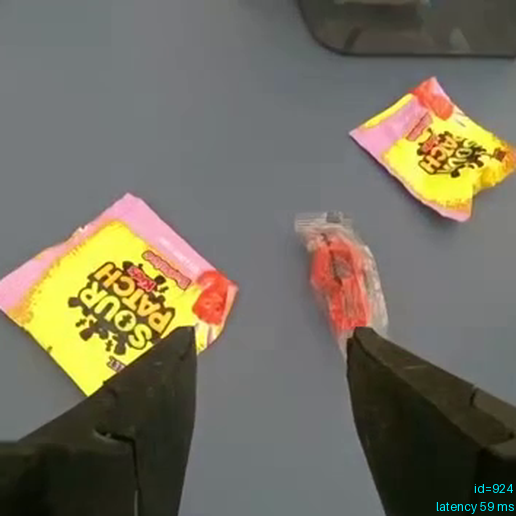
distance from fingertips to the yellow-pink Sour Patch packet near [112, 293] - 0.106 metres
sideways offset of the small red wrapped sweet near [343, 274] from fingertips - 0.041 metres to the right
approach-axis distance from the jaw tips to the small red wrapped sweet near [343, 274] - 0.105 metres
